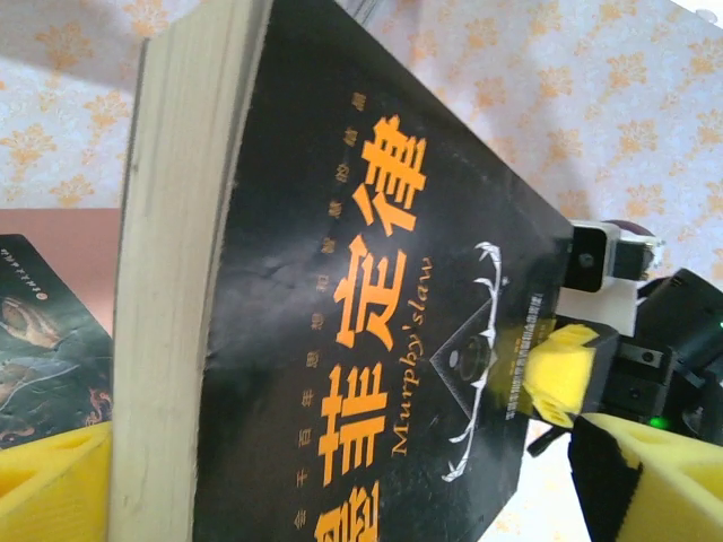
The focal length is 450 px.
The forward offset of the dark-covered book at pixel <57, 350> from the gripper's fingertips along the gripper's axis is 11.5 centimeters.
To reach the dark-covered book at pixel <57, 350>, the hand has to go left.
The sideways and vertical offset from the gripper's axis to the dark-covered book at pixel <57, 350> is 15.7 centimeters to the left and 6.3 centimeters down.
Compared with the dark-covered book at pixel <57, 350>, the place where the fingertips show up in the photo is lower.
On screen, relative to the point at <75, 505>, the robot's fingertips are higher.
